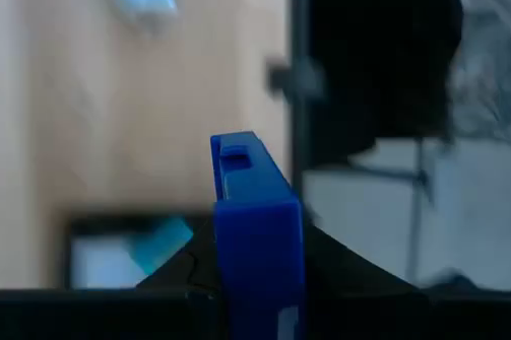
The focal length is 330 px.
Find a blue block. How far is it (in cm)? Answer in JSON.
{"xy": [255, 240], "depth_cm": 5.9}
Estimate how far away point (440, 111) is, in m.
0.506
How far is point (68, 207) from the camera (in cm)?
18.9
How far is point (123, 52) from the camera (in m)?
0.196
